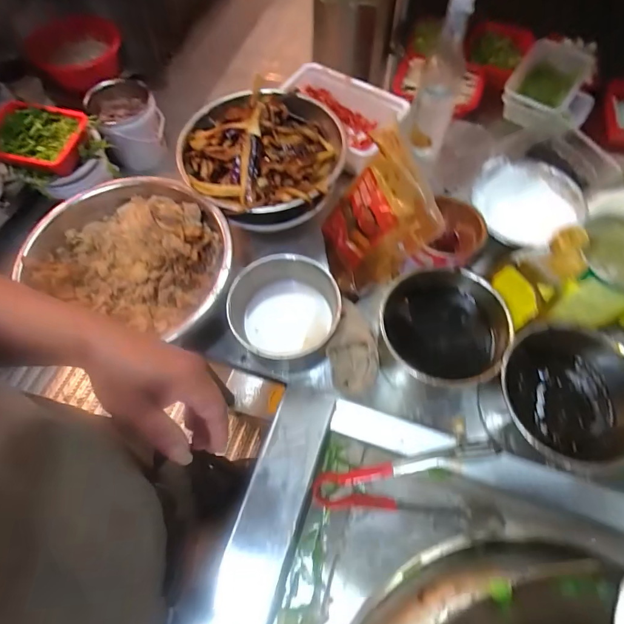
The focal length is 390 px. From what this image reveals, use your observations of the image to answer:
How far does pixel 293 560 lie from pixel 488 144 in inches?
29.50

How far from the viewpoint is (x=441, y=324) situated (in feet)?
1.68

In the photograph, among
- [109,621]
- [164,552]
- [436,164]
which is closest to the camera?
[109,621]

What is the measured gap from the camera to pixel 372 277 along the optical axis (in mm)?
540

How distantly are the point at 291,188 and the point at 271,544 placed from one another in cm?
44.4

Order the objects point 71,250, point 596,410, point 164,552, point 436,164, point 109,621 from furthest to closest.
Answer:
point 436,164
point 71,250
point 596,410
point 164,552
point 109,621

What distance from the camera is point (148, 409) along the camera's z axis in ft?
1.03

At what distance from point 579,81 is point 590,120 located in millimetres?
225

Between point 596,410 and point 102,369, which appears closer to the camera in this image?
point 102,369

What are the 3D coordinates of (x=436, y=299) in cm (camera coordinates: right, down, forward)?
(16.3, -1.6, 51.2)

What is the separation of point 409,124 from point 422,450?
0.50 meters

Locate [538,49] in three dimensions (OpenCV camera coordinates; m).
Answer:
(0.776, -0.900, 1.328)

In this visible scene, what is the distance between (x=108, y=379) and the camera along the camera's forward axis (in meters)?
0.31

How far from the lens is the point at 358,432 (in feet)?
1.68

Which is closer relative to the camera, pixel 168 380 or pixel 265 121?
pixel 168 380

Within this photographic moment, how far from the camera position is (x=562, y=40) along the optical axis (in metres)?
1.35

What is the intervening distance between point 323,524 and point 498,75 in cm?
158.4

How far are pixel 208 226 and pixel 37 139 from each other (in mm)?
996

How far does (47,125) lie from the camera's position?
1.19m

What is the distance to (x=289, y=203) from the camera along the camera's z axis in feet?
1.75

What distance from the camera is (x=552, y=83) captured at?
129.9 cm

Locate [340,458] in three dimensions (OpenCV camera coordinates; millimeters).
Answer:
(39, 197, 528)
